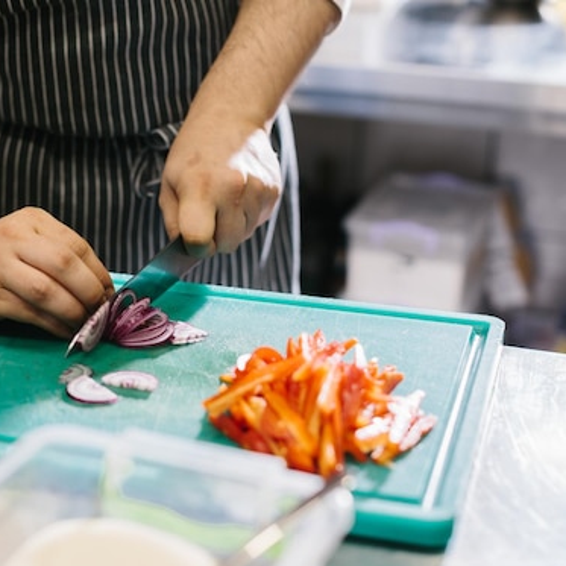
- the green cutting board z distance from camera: 1.21m
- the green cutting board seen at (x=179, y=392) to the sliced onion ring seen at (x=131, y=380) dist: 0.03m
